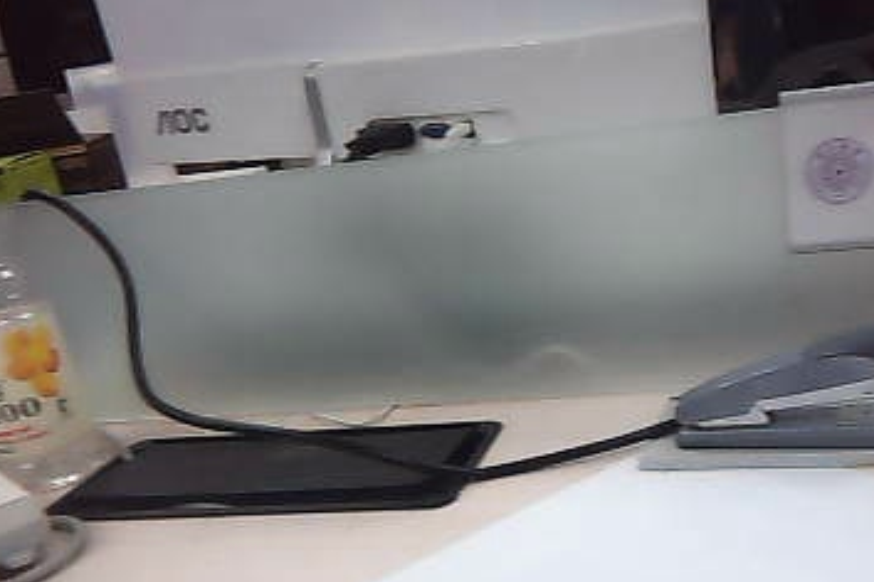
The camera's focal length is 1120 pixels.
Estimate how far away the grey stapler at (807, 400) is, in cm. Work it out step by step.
Actual size ≈ 5.2 cm
Endpoints: (807, 348), (807, 447)
Size in the image = 447 - 348 = 99 px
Distance = focal length · actual size / size in the image = 1120 · 5.2 / 99 = 58.8 cm
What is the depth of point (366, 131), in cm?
84.2
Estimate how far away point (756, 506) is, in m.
0.549
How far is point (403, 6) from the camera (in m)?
0.808
